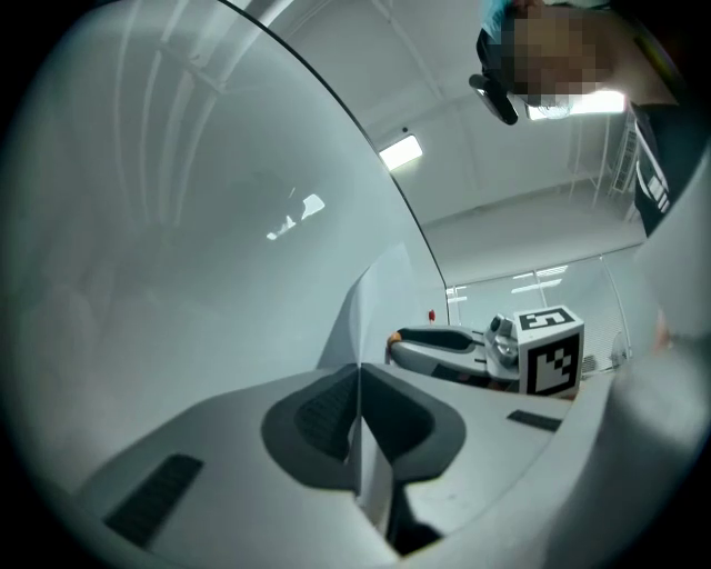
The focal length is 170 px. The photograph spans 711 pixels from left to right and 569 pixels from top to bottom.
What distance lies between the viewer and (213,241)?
7.2 cm

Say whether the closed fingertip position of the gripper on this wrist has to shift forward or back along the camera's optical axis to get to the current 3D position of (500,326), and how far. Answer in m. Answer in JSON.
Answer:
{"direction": "forward", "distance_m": 0.034}

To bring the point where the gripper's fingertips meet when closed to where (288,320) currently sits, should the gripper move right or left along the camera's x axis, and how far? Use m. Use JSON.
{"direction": "left", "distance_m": 0.052}

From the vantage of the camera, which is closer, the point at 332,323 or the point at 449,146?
the point at 332,323

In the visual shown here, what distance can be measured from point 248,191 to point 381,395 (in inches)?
5.83

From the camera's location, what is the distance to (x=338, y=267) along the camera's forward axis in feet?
0.500

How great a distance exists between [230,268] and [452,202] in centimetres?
263.0

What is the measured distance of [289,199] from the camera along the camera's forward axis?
11.7 centimetres

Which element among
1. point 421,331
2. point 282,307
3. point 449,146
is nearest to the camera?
point 282,307

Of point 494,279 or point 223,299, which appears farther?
point 494,279

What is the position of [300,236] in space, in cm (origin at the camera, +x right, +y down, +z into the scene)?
(-4.3, -3.6, 12.2)

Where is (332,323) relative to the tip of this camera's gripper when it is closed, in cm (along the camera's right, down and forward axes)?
(-2.9, -1.8, 3.1)

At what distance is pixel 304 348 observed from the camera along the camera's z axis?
0.108 metres

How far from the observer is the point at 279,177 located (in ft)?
0.366

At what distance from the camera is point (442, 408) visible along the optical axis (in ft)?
0.184

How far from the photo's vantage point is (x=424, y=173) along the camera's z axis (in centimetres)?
175.2

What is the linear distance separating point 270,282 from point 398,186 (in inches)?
16.73

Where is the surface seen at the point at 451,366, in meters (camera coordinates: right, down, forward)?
(0.091, 0.081, 0.139)

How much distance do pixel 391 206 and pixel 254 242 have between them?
0.289 m

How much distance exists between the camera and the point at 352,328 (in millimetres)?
152

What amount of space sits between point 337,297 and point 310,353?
5.3 cm

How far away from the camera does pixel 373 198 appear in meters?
0.251

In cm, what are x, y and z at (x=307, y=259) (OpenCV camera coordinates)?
(-3.8, -1.8, 12.4)

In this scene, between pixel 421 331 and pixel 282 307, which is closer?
pixel 282 307

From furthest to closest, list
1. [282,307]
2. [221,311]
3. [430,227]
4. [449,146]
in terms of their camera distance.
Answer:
[430,227] → [449,146] → [282,307] → [221,311]

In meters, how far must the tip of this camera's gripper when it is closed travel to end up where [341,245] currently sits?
0.106

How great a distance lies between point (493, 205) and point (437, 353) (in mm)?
2796
